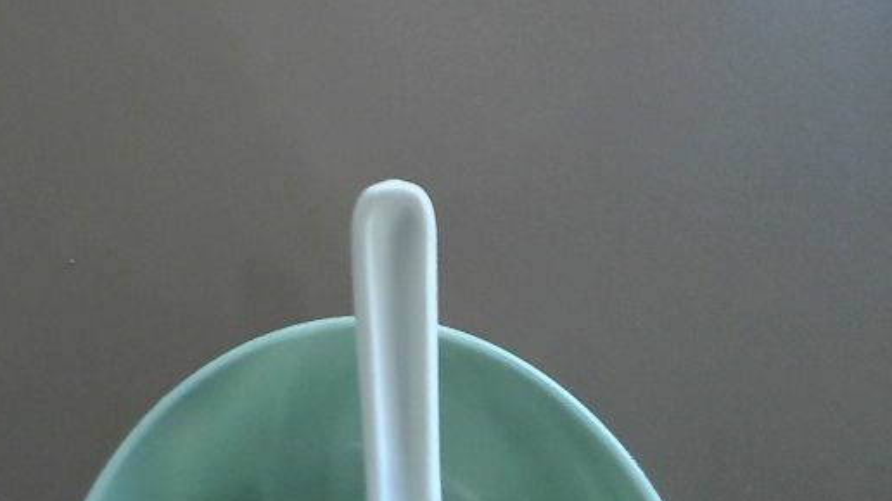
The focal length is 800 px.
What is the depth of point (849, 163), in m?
0.236
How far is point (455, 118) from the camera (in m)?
0.267
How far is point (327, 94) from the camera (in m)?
0.281
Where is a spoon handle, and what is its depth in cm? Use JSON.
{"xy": [395, 253], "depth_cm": 24.7}
